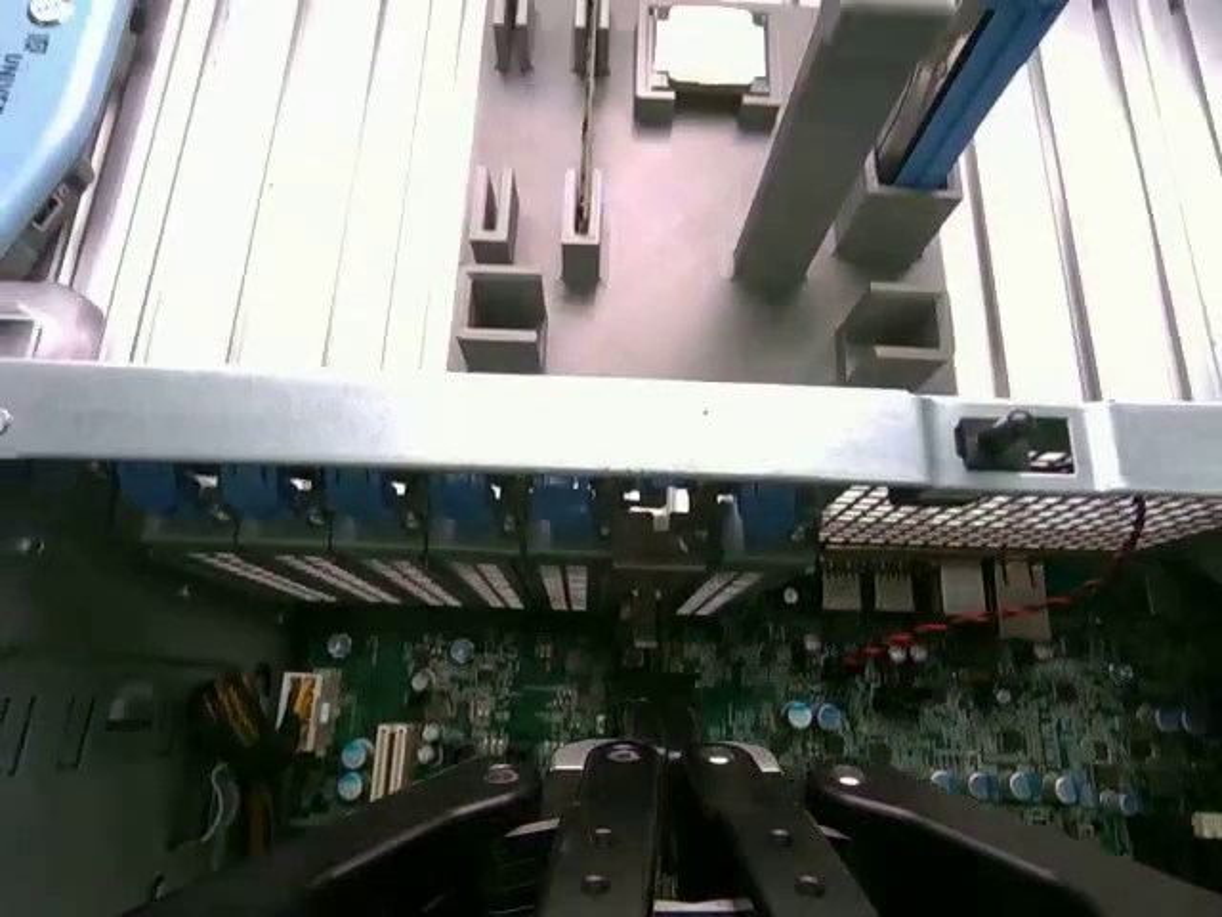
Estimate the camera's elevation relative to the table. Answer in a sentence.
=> The camera is at 28.4 cm.
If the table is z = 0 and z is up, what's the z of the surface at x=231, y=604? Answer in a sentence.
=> It's 6.6 cm up.
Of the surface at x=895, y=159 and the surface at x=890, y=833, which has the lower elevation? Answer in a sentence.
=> It's the surface at x=895, y=159.
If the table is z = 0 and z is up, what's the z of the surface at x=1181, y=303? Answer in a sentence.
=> Its height is 0.0 cm.
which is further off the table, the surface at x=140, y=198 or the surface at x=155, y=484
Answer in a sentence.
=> It's the surface at x=155, y=484.
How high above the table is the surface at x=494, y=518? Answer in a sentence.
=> Its height is 13.0 cm.
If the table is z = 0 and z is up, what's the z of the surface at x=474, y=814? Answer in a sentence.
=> Its height is 18.2 cm.
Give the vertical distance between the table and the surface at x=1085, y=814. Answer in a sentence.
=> It's 1.7 cm up.
